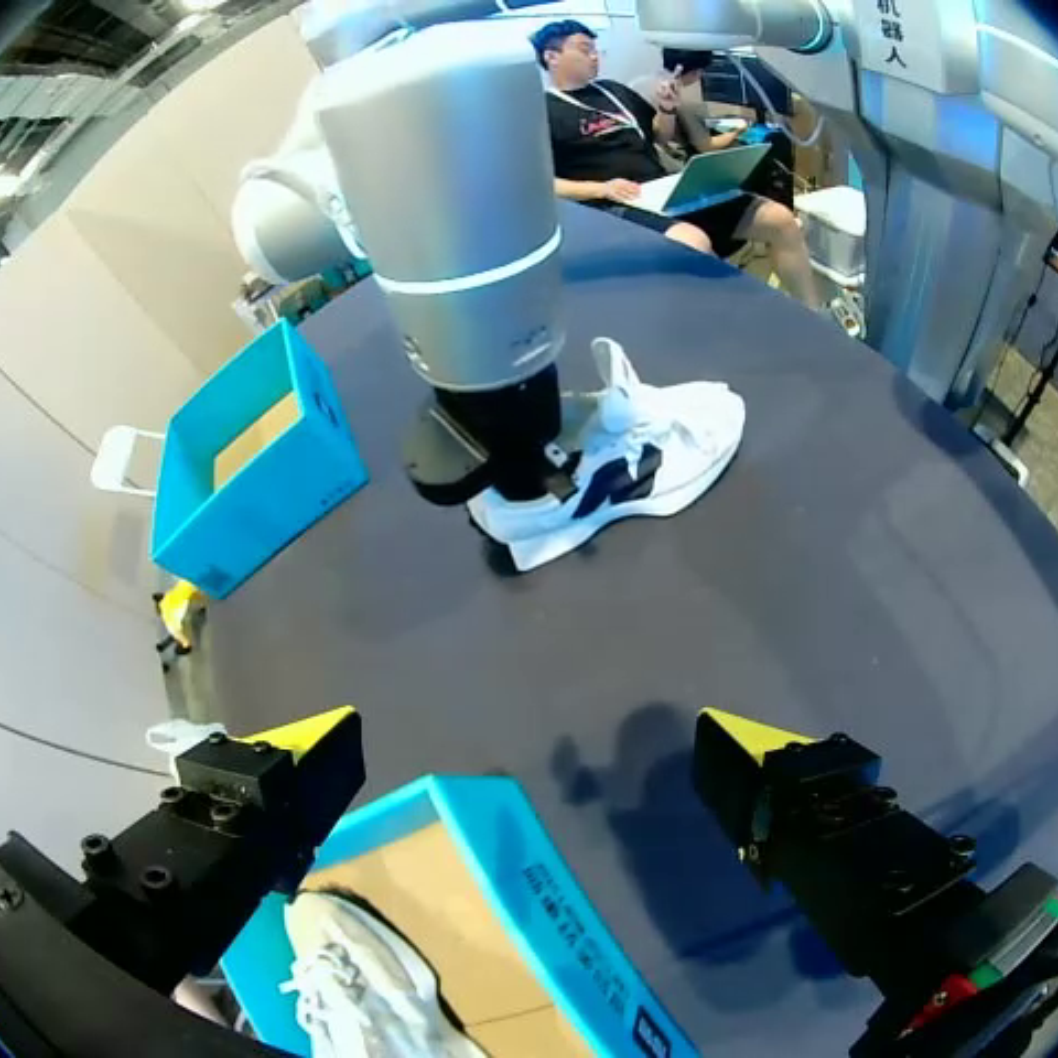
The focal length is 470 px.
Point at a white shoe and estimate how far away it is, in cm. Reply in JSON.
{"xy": [655, 446], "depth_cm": 40.5}
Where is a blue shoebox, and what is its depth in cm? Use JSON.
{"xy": [263, 461], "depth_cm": 47.7}
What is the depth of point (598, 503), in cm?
42.0
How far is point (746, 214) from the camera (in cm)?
108.3
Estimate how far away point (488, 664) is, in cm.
42.5
